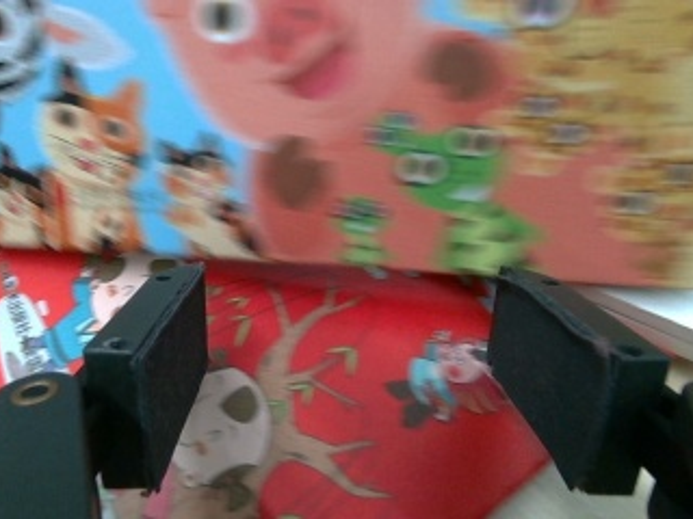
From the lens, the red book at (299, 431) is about 9.8 cm away.
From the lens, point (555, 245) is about 10.0 cm away.
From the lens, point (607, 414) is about 6.5 cm away.
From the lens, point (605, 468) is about 6.8 cm away.
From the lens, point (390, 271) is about 12.3 cm away.
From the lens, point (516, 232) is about 10.6 cm away.
